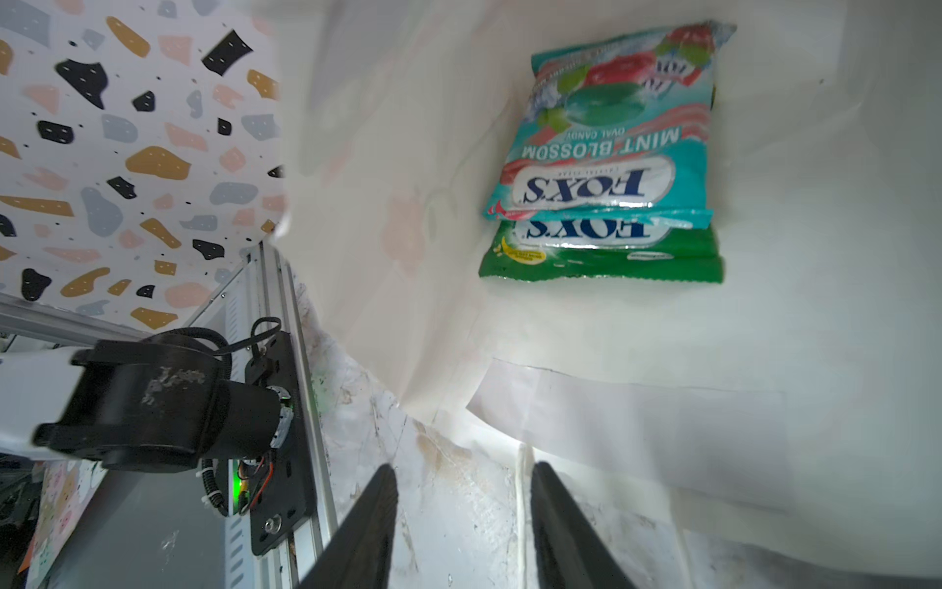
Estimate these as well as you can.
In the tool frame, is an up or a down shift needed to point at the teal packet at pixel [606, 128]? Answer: Up
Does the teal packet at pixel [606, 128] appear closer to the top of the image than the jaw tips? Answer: Yes
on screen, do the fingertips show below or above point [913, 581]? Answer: Above
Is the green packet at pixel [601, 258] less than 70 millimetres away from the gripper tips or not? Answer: No
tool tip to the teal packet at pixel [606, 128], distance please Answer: 211 millimetres
